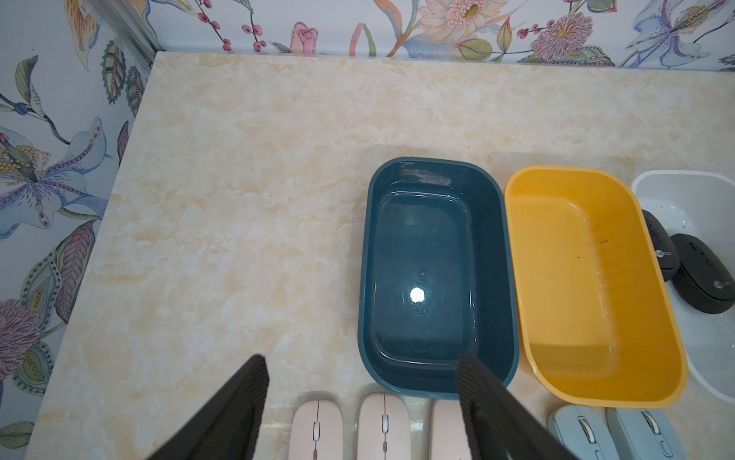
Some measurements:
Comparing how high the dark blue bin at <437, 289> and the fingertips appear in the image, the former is higher.
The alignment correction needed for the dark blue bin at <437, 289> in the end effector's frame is 3.7 in to the right and 5.3 in down.
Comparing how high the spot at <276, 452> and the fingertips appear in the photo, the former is lower.
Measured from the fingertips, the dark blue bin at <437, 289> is 10.2 in away.
